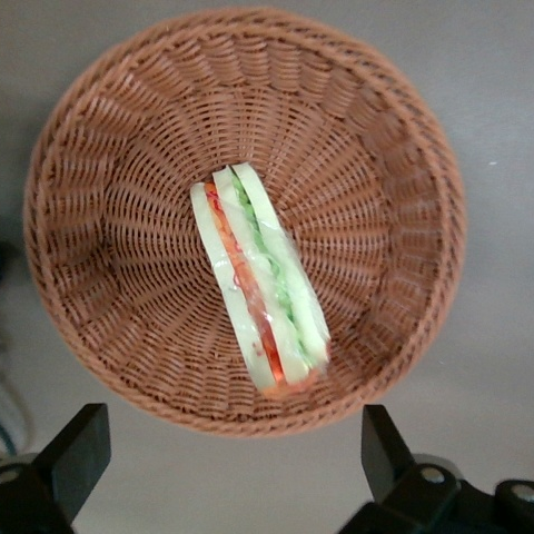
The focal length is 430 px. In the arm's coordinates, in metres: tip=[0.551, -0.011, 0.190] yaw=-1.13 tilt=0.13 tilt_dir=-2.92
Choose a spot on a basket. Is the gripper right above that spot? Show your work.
Basket: pixel (112, 145)
Going straight down, the gripper lands at: (253, 315)
Error right in the image ≈ -0.102 m
Error up in the image ≈ 0.097 m
Image right, in the arm's axes = (cos(yaw), sin(yaw)) = (cos(-1.13), sin(-1.13)) = (0.427, -0.904)
Image up, in the arm's axes = (-sin(yaw), cos(yaw)) = (0.904, 0.427)
Move = error right × image right + error up × image up = -0.102 × (0.427, -0.904) + 0.097 × (0.904, 0.427) = (0.044, 0.134) m
Target = tip + move = (0.551, -0.011) + (0.044, 0.134) = (0.595, 0.123) m
Length of the move = √(0.044² + 0.134²) = 0.141 m
Lined up (within 0.02 m)? 0.141 ≥ 0.02, so no
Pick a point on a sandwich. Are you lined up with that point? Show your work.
Sandwich: pixel (259, 278)
Going straight down, the gripper lands at: (253, 315)
Error right in the image ≈ 0.003 m
Error up in the image ≈ 0.018 m
Image right, in the arm's axes = (cos(yaw), sin(yaw)) = (cos(-1.13), sin(-1.13)) = (0.427, -0.904)
Image up, in the arm's axes = (-sin(yaw), cos(yaw)) = (0.904, 0.427)
Move = error right × image right + error up × image up = 0.003 × (0.427, -0.904) + 0.018 × (0.904, 0.427) = (0.018, 0.005) m
Target = tip + move = (0.551, -0.011) + (0.018, 0.005) = (0.569, -0.006) m
Length of the move = √(0.018² + 0.005²) = 0.019 m
Lined up (within 0.02 m)? 0.019 < 0.02, so yes
